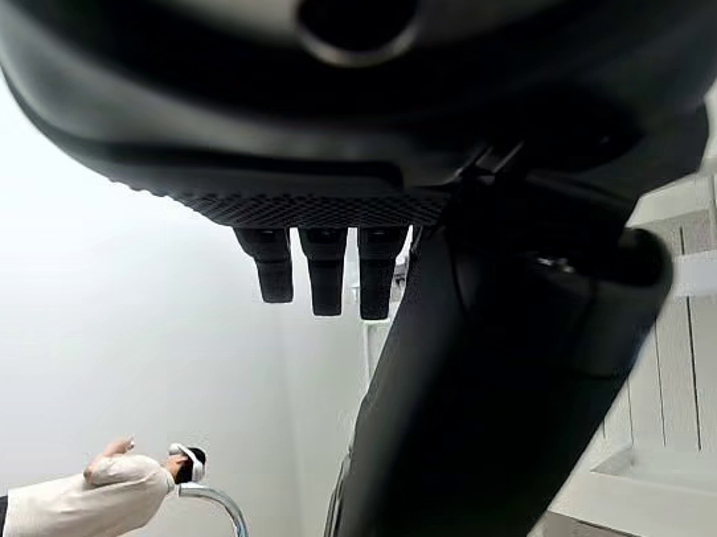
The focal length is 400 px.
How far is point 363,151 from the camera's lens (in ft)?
0.204

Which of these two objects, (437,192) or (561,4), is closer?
(561,4)

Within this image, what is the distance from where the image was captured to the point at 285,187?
72mm

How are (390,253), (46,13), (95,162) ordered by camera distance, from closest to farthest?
(46,13), (95,162), (390,253)

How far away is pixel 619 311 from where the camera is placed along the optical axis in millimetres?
58

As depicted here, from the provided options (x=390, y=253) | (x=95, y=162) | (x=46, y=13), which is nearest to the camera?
(x=46, y=13)

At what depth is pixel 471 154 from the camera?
63 millimetres

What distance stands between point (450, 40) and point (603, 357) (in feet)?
0.164

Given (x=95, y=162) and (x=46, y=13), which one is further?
(x=95, y=162)

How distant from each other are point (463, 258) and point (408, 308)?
15 mm

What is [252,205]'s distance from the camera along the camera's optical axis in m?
0.082

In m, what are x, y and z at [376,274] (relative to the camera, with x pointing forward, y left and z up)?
(0.156, -0.007, -0.003)

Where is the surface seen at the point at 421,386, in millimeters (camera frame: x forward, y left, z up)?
(71, -11, -22)

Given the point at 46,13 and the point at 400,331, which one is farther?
the point at 400,331

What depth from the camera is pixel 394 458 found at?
2.93 inches

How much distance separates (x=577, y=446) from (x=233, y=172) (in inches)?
2.91

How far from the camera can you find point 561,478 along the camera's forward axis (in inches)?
2.65

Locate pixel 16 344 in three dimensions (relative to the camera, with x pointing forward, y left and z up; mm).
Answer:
(1051, 921, -205)

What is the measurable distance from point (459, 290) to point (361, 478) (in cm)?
4.8

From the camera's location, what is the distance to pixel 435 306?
2.73 inches

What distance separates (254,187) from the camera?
0.073 metres

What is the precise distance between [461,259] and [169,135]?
0.161 feet
